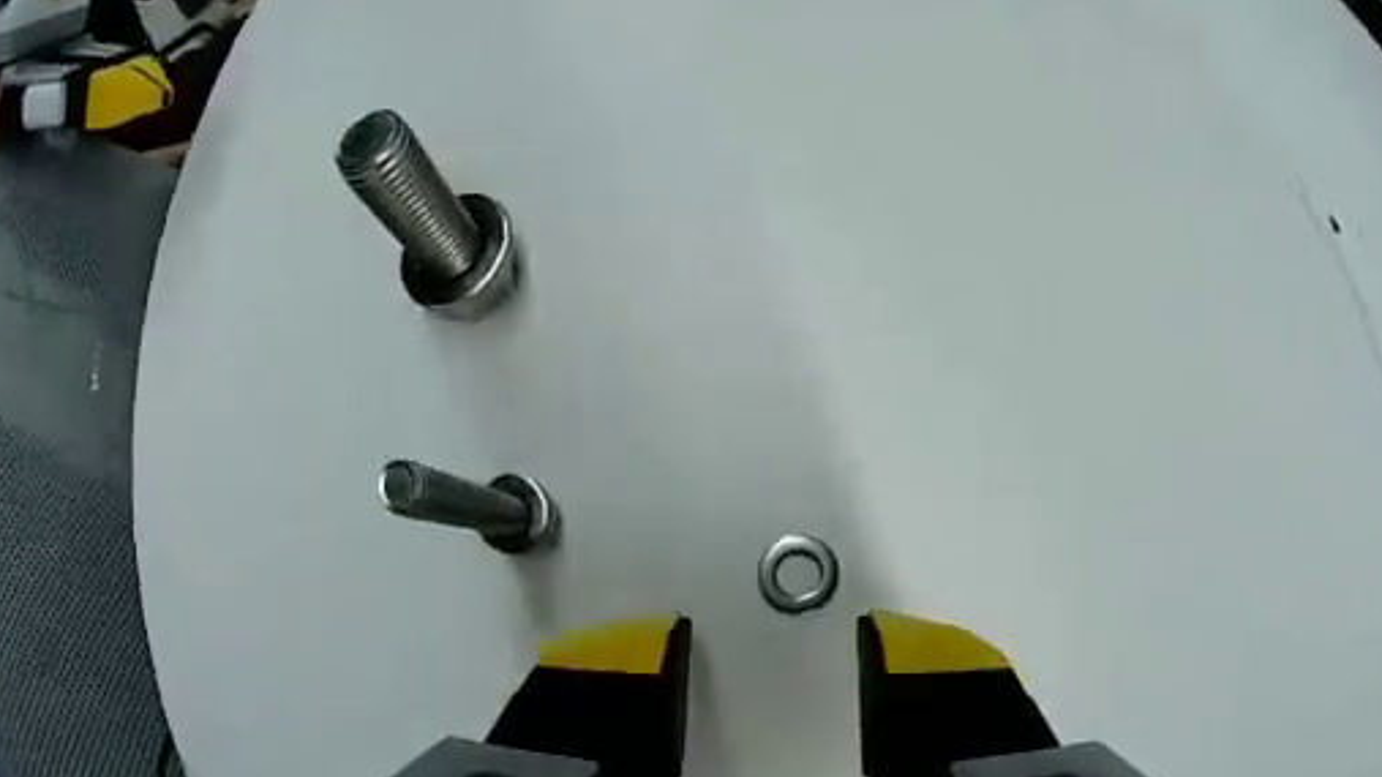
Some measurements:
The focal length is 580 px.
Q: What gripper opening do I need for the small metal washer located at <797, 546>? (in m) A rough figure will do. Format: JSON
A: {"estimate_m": 0.02}
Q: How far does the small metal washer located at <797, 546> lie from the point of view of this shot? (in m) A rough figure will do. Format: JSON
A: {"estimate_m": 0.13}
